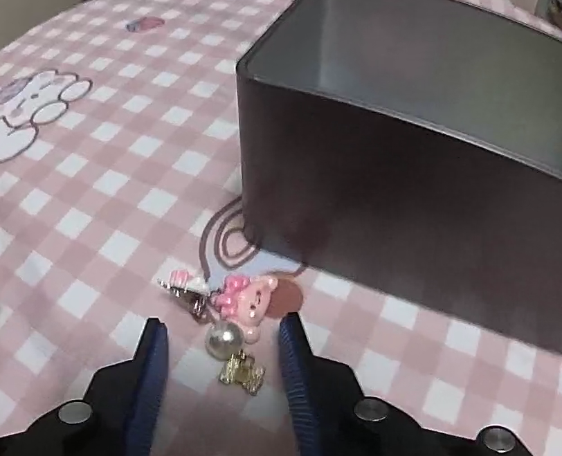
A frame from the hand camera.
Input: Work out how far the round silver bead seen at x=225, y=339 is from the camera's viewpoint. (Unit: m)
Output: The depth is 0.126 m.
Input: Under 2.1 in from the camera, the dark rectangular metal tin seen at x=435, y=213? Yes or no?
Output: No
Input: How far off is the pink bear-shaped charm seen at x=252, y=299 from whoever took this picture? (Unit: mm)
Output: It's roughly 132 mm from the lens.
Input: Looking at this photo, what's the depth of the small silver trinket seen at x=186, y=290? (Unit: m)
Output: Around 0.135 m.
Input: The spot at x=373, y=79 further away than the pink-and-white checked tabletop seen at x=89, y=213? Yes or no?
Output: Yes
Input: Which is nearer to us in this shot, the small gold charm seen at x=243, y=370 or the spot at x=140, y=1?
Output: The small gold charm seen at x=243, y=370, by the look of it.
